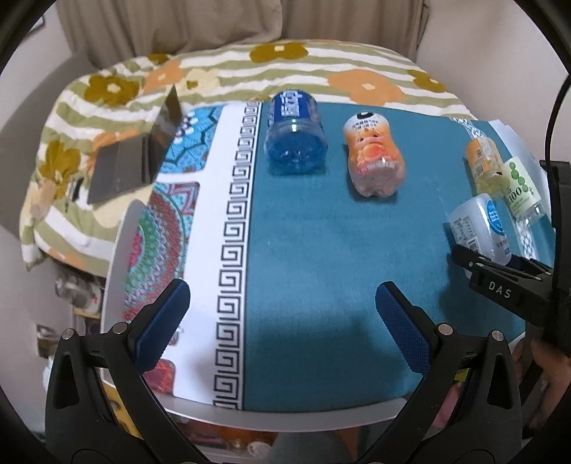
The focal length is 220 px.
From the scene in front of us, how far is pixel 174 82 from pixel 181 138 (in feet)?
2.428

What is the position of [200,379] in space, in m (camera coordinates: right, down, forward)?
(-0.073, 0.140, 0.144)

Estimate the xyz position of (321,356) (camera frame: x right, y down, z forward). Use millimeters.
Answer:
(31, 114, 155)

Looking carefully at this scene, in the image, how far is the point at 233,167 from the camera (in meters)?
0.250

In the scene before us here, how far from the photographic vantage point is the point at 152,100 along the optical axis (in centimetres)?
67.6

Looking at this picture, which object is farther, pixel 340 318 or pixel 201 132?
pixel 201 132

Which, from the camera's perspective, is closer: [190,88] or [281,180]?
[281,180]

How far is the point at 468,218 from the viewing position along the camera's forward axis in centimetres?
15.7

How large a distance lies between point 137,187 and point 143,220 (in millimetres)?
362

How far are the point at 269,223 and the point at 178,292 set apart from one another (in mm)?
131

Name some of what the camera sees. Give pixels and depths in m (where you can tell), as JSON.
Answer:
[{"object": "cable", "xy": [551, 128]}, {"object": "flowered striped cover", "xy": [250, 71], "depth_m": 0.719}, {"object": "open laptop", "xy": [139, 157], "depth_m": 0.545}]

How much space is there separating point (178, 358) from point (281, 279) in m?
0.124

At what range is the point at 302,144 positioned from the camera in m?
0.209

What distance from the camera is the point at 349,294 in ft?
0.589

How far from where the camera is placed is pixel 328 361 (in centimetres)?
15.2

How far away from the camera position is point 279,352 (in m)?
0.159

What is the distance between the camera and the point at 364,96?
616 millimetres

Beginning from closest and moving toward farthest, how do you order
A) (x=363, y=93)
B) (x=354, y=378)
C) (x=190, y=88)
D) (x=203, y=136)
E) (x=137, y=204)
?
(x=354, y=378) < (x=137, y=204) < (x=203, y=136) < (x=363, y=93) < (x=190, y=88)
